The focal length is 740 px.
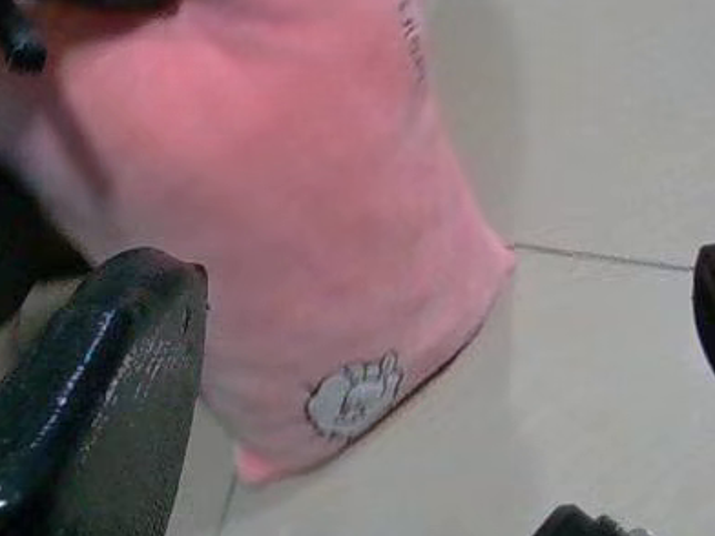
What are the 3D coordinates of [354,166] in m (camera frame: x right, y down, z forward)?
(-0.002, -0.057, 0.417)

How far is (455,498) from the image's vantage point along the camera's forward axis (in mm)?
521

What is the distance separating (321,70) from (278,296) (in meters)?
0.13

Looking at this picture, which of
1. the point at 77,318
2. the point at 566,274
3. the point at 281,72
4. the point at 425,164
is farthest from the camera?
the point at 566,274

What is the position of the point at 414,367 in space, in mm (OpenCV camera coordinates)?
(41, 71, 541)

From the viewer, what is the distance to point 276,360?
1.521 ft

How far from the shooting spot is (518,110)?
71.0cm

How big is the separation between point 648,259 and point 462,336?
17.9 centimetres

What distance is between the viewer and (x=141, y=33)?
1.074ft

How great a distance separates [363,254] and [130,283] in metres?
0.37

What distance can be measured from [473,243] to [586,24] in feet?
1.19

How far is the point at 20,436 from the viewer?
2.48 inches

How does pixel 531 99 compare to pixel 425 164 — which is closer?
pixel 425 164

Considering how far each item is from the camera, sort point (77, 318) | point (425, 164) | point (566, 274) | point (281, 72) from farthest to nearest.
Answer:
point (566, 274) > point (425, 164) > point (281, 72) > point (77, 318)

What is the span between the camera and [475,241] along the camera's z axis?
54.9 centimetres

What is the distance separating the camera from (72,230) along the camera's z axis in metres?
0.38

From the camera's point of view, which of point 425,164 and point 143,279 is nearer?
point 143,279

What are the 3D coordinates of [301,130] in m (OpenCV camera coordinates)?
(-0.029, -0.071, 0.384)

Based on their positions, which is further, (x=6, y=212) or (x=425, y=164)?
(x=425, y=164)

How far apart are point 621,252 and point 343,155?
0.31m

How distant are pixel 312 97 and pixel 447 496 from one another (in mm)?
295

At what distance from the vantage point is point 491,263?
576mm

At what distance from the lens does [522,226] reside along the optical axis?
2.087 feet
